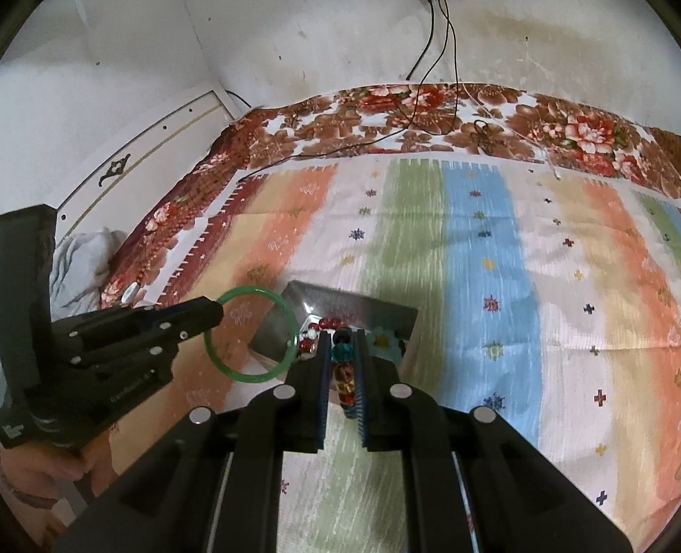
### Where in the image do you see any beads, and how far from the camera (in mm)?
x=344, y=351, 119 mm

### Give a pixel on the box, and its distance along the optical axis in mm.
x=325, y=302, 300 mm

